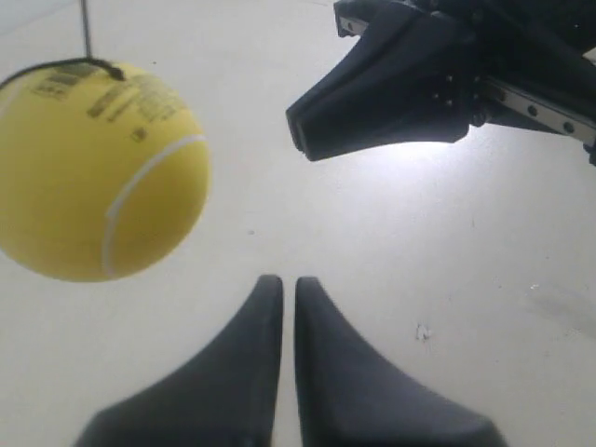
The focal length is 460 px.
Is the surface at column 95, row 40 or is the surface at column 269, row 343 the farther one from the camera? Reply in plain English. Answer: It's the surface at column 95, row 40.
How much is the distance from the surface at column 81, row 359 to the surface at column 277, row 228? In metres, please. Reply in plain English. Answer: Close to 0.138 m.
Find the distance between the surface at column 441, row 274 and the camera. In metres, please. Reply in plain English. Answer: 0.293 m from the camera.
